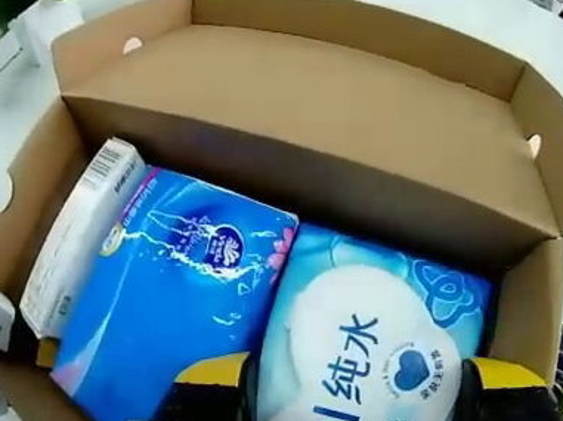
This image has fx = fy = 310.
Which is the more distant of pixel column 229, row 46 and pixel column 349, row 110?
Pixel column 229, row 46.

How far back from the lens is pixel column 204, row 107?
13.8 cm.

How far is pixel column 189, row 231 from me, looking through this camera?
13.8 cm.

Estimate depth: pixel column 532, row 117.
13.8 cm.

Let me know the depth of pixel column 164, row 279.
12.9 cm.

